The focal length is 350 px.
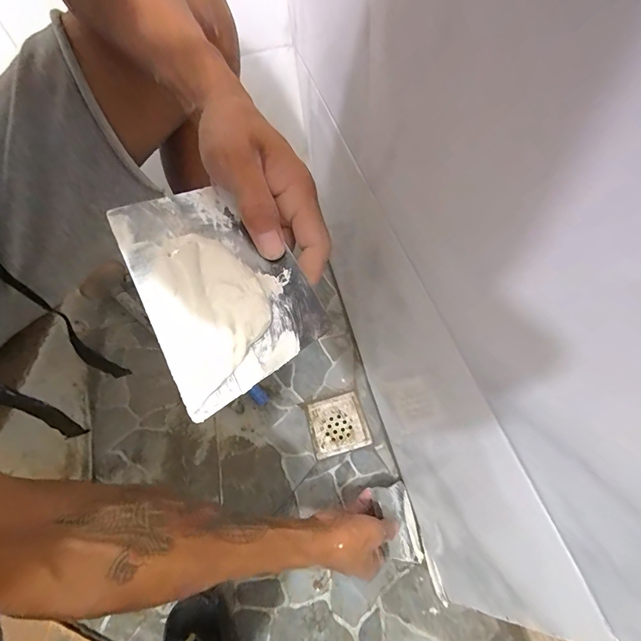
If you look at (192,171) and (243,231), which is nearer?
(243,231)

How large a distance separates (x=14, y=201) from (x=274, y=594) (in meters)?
0.552

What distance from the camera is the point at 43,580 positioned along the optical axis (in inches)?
8.31

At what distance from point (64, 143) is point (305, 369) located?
476mm

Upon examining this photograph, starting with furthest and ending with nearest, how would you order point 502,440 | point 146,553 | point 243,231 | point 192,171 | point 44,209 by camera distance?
point 192,171 → point 44,209 → point 146,553 → point 243,231 → point 502,440

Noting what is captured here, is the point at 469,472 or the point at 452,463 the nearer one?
the point at 469,472

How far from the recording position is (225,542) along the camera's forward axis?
1.021 feet

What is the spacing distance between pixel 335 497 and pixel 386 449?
0.110 meters

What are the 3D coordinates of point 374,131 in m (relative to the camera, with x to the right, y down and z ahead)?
(0.043, -0.152, 0.284)

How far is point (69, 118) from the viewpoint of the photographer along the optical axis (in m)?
0.331

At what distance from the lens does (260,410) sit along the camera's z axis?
637 mm

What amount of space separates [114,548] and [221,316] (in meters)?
0.190

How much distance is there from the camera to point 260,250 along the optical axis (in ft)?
0.721

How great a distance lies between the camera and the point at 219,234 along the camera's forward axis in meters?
0.225

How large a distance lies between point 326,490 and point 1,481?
1.424 ft

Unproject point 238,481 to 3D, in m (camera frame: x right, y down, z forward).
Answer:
(-0.130, 0.257, 0.564)

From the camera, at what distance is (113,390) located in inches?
26.37

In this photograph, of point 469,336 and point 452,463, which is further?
point 452,463

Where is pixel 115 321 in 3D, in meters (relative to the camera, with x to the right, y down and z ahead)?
(-0.422, 0.002, 0.727)

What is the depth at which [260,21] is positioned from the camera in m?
0.514

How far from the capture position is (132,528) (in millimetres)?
262

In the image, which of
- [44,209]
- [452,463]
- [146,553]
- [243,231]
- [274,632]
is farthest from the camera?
[274,632]

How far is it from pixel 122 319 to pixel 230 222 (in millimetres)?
614
